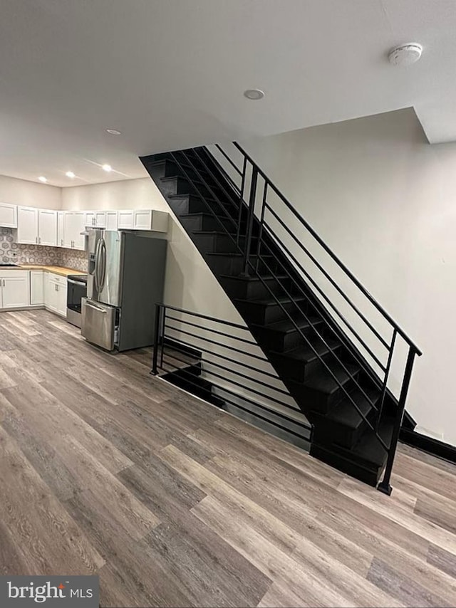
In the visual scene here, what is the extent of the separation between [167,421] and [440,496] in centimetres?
230

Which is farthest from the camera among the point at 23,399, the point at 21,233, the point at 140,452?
the point at 21,233

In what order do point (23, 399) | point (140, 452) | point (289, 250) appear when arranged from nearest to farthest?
point (140, 452)
point (23, 399)
point (289, 250)

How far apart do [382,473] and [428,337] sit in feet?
4.31

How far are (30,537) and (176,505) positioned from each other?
2.66ft

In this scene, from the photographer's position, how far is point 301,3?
1407 mm

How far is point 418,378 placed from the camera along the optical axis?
9.86 ft

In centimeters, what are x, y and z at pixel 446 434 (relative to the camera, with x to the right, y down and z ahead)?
(204, 122, 289)

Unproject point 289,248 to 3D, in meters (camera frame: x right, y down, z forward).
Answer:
(0.75, -0.68, 3.76)

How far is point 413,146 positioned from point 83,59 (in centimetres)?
280

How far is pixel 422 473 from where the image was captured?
261 cm

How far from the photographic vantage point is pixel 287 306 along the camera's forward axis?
3.34 m

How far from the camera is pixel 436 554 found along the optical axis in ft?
6.05

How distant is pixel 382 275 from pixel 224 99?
85.6 inches

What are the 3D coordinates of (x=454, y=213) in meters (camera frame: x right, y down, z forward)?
(2.01, -0.81, 2.75)

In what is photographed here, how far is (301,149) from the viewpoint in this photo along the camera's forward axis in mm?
3604

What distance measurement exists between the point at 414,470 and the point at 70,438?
9.58ft

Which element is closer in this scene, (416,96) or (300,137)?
(416,96)

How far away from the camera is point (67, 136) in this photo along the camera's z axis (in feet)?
11.5

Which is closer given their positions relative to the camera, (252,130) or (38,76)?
(38,76)

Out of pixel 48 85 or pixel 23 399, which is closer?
pixel 48 85

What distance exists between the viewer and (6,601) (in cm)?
141

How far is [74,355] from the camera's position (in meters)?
4.42
